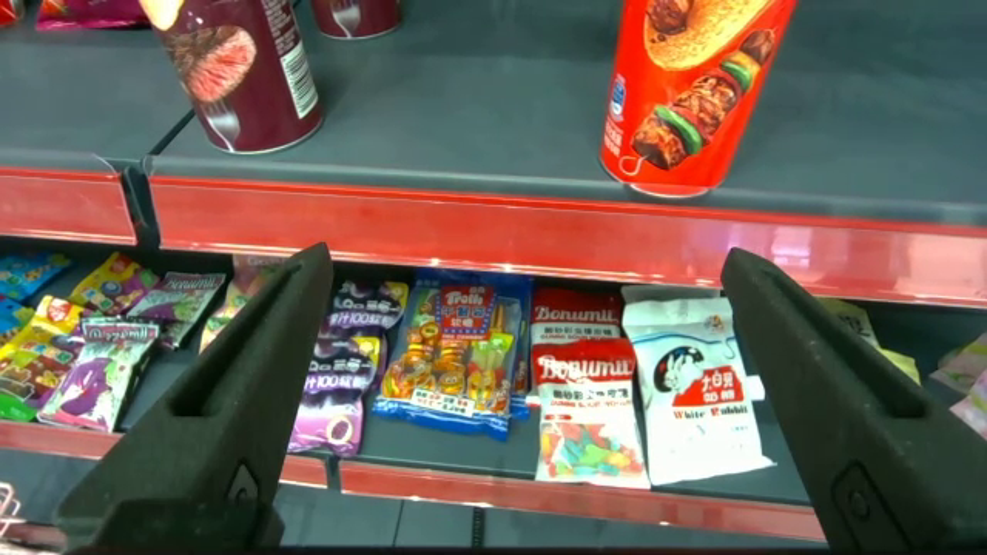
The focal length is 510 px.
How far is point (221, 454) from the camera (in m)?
0.074
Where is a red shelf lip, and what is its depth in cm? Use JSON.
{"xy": [378, 480], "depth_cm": 57.6}
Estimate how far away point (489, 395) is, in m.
0.587
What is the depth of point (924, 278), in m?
0.240
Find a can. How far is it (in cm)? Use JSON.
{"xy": [697, 45], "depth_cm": 19.4}
